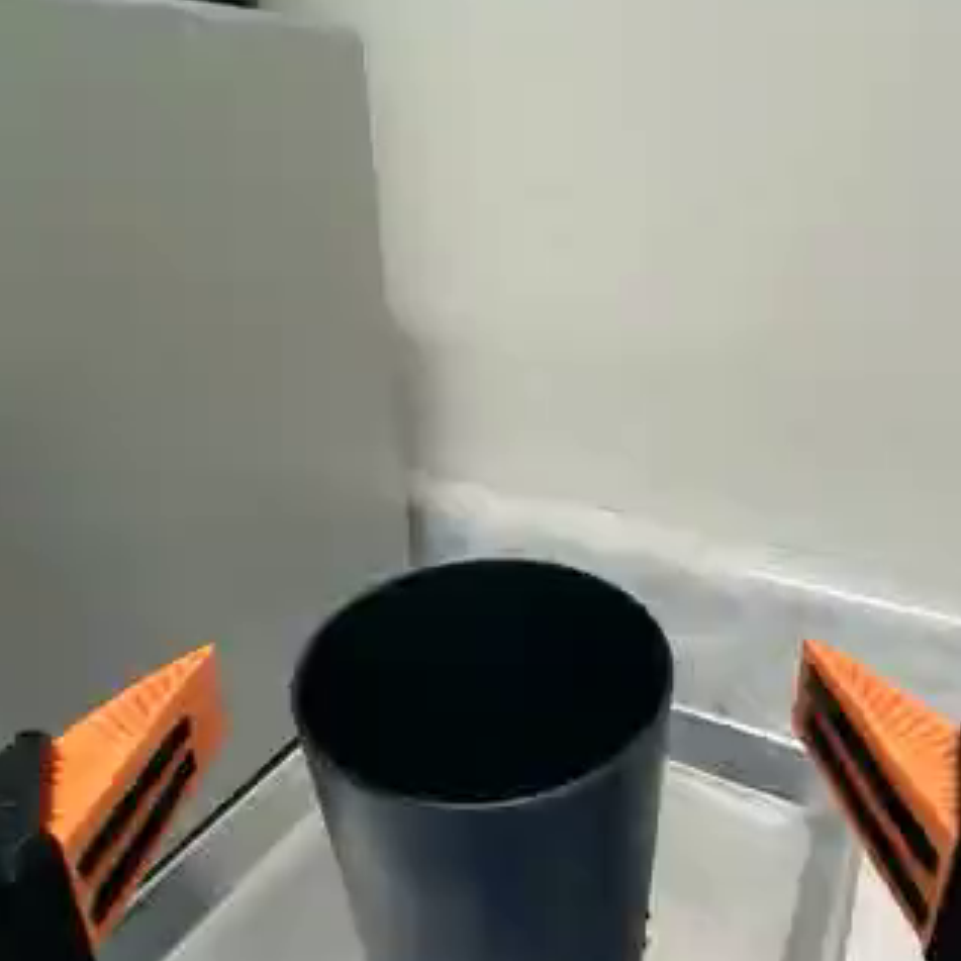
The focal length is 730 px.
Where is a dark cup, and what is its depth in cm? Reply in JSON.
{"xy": [480, 704], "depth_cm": 21.6}
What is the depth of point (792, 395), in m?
0.329
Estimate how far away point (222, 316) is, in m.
0.256
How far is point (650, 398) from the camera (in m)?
0.363
